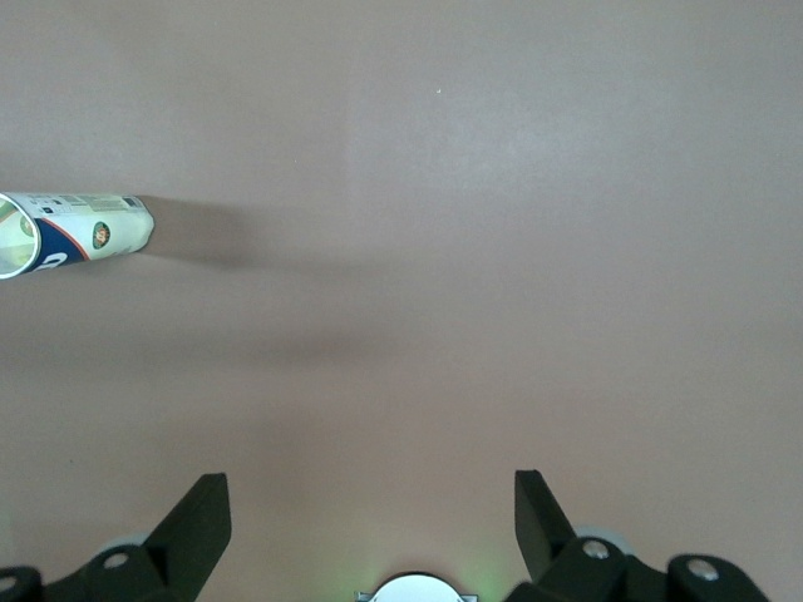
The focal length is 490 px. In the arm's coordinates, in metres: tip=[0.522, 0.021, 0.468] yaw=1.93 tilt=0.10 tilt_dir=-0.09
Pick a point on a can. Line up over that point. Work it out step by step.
Can: pixel (48, 231)
Where the gripper would land: (408, 273)
Error right in the picture ≈ -0.320 m
Error up in the picture ≈ 0.069 m
Picture right, in the arm's axes = (cos(yaw), sin(yaw)) = (cos(1.93), sin(1.93)) = (-0.352, 0.936)
Picture up, in the arm's axes = (-sin(yaw), cos(yaw)) = (-0.936, -0.352)
Move = error right × picture right + error up × picture up = -0.320 × (-0.352, 0.936) + 0.069 × (-0.936, -0.352) = (0.048, -0.324) m
Goal = tip + move = (0.522, 0.021) + (0.048, -0.324) = (0.570, -0.303) m
Length of the move = √(0.048² + (-0.324)²) = 0.328 m
Lined up before the move (within 0.02 m)? 0.328 ≥ 0.02, so no
